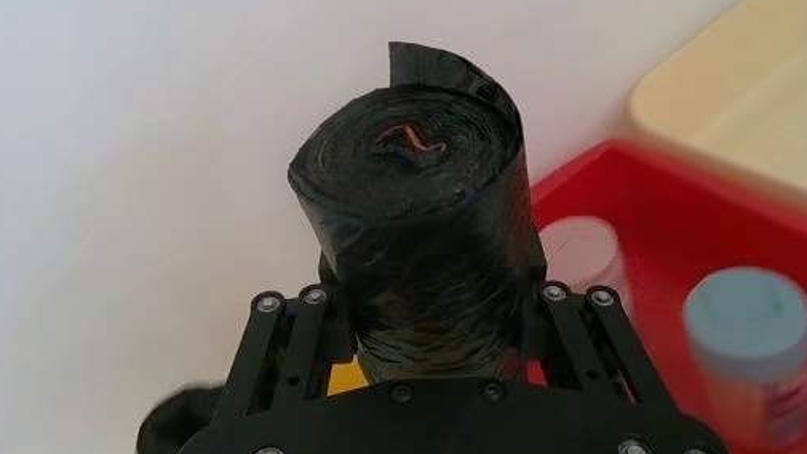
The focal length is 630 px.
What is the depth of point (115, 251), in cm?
30.2
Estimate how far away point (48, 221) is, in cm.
28.2
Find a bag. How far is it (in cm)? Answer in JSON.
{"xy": [414, 215], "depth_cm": 13.4}
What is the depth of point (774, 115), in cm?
47.7
